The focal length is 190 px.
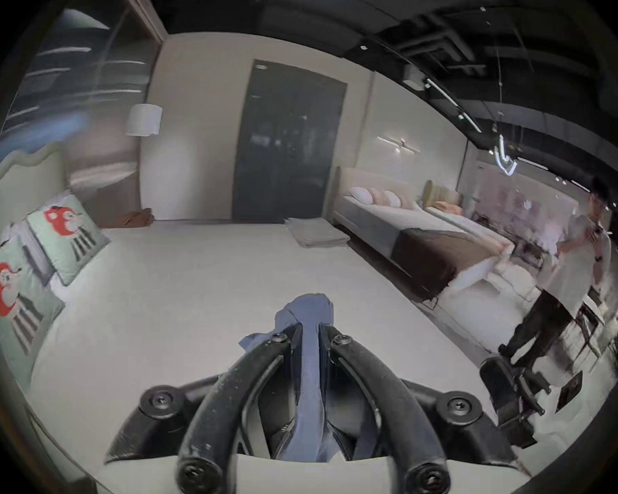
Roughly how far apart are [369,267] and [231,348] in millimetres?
737

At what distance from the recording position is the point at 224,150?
2196 mm

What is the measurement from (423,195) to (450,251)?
9.738 feet

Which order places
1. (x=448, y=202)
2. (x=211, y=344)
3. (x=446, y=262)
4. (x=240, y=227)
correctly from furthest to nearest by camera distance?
(x=448, y=202) → (x=446, y=262) → (x=240, y=227) → (x=211, y=344)

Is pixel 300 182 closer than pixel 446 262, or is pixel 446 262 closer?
pixel 446 262

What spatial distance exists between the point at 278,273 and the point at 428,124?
14.333ft

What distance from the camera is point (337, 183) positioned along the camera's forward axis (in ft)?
9.366

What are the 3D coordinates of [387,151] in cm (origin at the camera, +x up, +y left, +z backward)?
(172.5, -140.2, -302.2)

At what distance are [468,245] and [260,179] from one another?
2822 mm

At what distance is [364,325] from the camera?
58.4cm

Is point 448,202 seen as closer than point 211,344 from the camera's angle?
No

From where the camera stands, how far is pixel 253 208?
2.723 metres

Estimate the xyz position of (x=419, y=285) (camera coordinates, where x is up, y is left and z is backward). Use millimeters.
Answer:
(-352, -1007, -1562)

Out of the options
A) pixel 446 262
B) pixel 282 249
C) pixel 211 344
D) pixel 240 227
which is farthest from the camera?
pixel 446 262

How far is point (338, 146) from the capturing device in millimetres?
2723

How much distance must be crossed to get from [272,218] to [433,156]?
373.8cm

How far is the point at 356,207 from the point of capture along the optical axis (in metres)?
2.534

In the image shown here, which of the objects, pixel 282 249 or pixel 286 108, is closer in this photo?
pixel 282 249

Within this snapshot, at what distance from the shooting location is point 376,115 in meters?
2.638

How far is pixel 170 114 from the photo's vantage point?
166.5 centimetres

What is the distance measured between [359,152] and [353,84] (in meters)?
1.169

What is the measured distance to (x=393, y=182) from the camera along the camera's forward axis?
10.299ft

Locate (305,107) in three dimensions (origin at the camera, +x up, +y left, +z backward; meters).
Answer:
(1.967, 0.073, -2.281)
